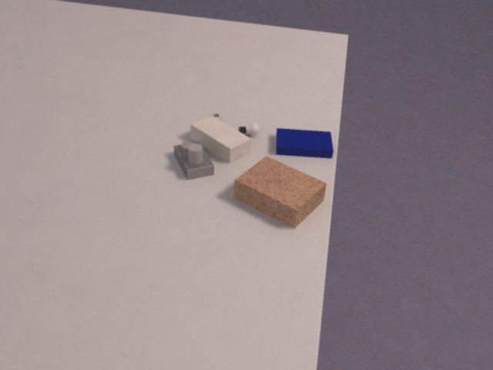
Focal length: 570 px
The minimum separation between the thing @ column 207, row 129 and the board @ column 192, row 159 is 11 millimetres.
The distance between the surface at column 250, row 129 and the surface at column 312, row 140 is 102 millimetres.
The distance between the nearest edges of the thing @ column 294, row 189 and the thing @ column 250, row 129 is 99 millimetres.
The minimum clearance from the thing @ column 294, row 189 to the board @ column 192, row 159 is 56 millimetres.
